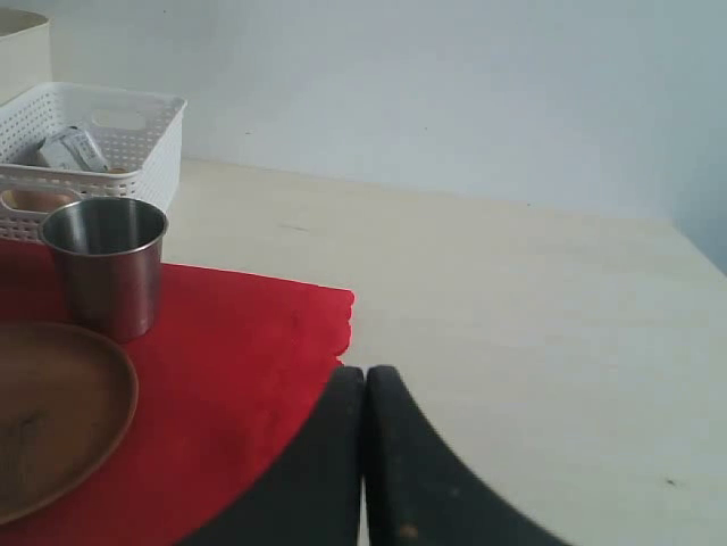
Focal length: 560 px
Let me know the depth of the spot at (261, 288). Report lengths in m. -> 0.450 m
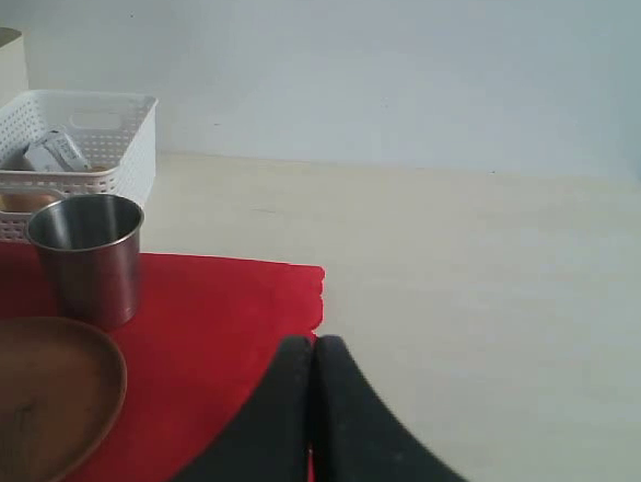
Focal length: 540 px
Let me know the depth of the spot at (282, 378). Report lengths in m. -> 0.096 m
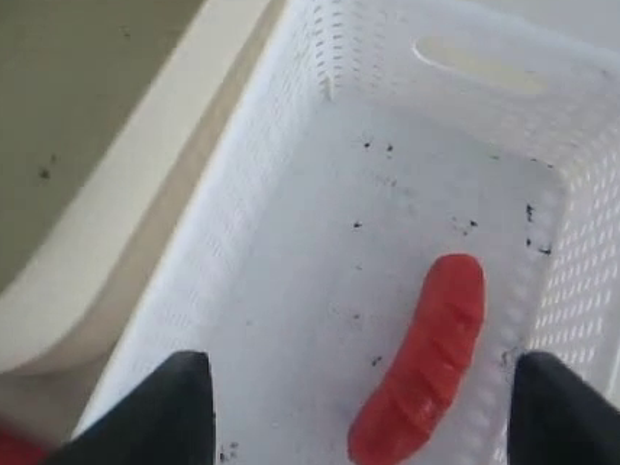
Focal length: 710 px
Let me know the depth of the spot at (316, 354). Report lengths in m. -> 0.302 m
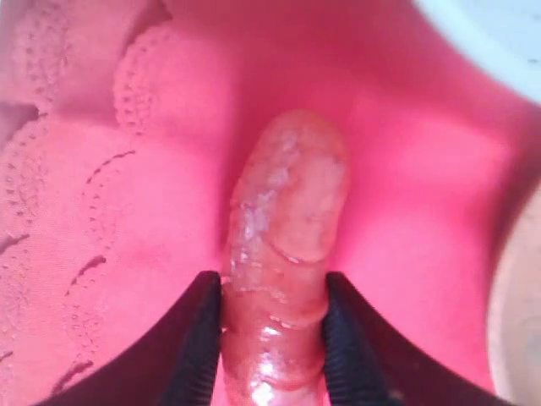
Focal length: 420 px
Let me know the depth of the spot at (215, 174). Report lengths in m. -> 0.128 m
